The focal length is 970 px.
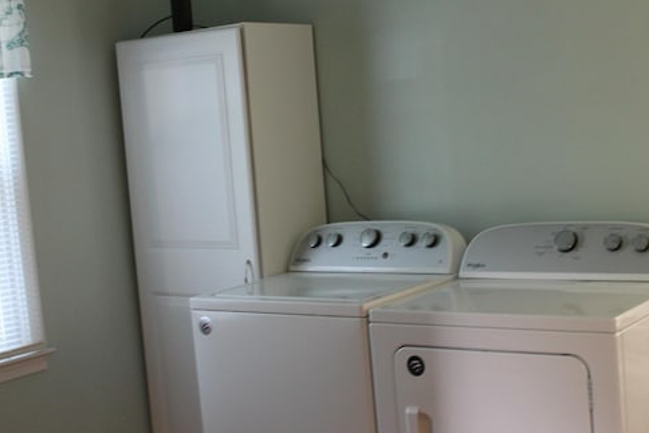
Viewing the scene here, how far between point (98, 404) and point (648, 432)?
1911 millimetres

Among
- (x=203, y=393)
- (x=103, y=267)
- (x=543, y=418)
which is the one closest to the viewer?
(x=543, y=418)

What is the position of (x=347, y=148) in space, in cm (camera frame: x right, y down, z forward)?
(8, -23, 331)

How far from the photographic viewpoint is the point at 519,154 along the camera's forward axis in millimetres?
2925

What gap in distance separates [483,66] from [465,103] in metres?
0.13

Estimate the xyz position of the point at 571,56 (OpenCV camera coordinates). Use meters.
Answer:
(0.72, -0.46, 2.80)

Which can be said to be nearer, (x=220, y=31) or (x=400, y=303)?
(x=400, y=303)

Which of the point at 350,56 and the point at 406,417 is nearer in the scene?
the point at 406,417

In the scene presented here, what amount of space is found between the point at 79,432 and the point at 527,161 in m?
1.75

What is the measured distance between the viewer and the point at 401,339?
2422 mm

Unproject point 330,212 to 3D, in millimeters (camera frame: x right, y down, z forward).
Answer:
(21, -14, 3400)

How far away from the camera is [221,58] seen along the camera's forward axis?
3118 mm

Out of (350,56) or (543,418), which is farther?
(350,56)

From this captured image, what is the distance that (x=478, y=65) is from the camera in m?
2.97

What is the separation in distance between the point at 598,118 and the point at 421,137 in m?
0.59

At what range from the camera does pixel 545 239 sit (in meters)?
2.76

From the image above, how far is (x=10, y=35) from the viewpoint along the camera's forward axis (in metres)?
2.92

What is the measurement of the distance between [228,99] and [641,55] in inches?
50.0

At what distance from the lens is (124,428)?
3.46m

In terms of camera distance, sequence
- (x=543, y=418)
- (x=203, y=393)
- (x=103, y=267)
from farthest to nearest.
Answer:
(x=103, y=267) > (x=203, y=393) > (x=543, y=418)

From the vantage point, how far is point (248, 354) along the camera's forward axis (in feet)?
8.86

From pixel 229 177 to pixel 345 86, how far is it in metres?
0.51

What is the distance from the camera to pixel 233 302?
108 inches
